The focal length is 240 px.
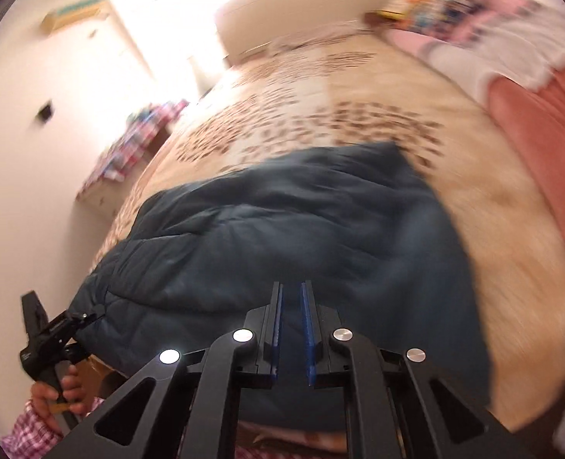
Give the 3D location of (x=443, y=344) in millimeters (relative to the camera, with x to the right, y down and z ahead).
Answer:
(126, 91, 139)

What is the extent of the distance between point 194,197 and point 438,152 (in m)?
0.37

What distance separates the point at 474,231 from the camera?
21.0 centimetres

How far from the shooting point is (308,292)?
10.6 centimetres

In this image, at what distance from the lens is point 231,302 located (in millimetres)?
203

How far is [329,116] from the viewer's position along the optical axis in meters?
0.47

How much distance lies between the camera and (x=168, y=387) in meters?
0.05

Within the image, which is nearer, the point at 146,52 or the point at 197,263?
the point at 197,263

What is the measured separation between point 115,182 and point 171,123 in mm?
812

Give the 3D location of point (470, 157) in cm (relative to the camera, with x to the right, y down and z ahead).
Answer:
(28.4, -11.1, 26.4)

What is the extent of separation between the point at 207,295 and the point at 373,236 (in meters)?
0.17

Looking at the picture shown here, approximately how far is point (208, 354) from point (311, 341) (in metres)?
0.04

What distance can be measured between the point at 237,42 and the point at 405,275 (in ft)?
6.60

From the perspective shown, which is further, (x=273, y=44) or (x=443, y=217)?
(x=273, y=44)

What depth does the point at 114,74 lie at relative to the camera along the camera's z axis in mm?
1557

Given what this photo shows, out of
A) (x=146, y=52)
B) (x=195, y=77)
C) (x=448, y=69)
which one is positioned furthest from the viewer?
(x=195, y=77)

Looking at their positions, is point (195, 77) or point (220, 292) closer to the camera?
point (220, 292)

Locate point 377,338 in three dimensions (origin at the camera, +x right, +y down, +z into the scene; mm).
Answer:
(73, 84, 159)

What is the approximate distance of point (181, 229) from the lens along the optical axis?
28.4 centimetres

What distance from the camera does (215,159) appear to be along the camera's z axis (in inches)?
21.29

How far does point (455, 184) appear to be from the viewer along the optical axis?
25.3 centimetres

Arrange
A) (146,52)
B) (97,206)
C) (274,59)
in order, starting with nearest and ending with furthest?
1. (274,59)
2. (97,206)
3. (146,52)

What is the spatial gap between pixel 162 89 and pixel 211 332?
3040mm
